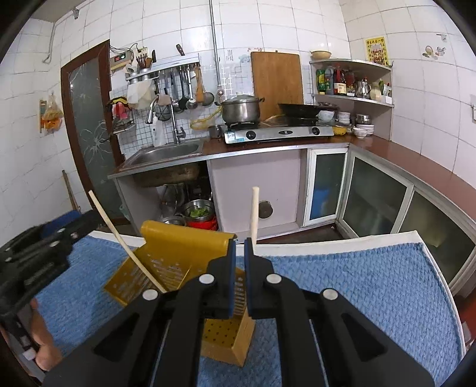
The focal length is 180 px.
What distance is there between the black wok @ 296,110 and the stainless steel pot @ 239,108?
382 millimeters
